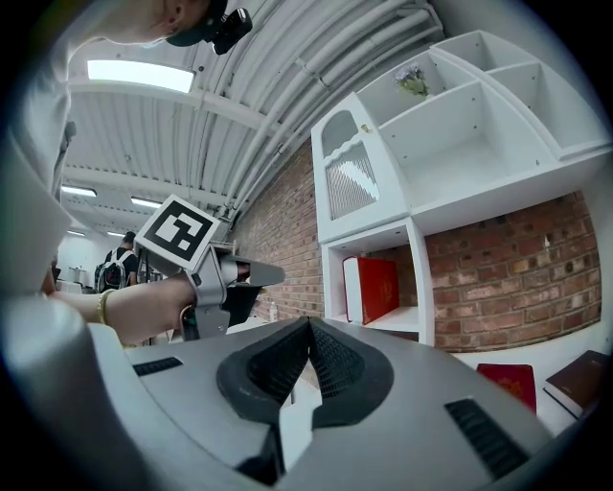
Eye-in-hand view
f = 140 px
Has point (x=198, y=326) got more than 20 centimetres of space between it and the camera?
no
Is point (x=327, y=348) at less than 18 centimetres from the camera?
yes
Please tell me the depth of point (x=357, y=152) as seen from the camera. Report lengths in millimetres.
Close to 426 millimetres.
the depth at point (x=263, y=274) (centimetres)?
Estimated at 17.8 centimetres.
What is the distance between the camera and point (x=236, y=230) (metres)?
Its depth is about 3.309 metres.
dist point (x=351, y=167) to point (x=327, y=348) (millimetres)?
My estimate is 505 millimetres.
